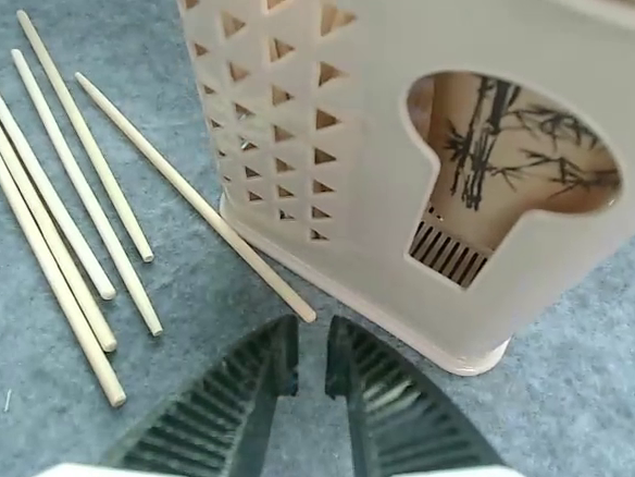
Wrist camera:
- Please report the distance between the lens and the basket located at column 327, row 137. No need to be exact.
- About 14 centimeters.
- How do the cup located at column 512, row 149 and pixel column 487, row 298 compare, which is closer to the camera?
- The cup located at column 512, row 149.
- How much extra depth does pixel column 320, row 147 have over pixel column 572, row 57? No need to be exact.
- About 6 centimeters.
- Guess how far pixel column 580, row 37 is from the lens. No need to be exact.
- About 8 centimeters.
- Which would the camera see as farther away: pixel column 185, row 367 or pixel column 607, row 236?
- Pixel column 185, row 367.
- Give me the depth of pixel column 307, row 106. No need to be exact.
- About 13 centimeters.
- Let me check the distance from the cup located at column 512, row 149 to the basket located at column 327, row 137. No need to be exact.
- About 5 centimeters.
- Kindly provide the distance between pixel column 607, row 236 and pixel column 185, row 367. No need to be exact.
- About 15 centimeters.
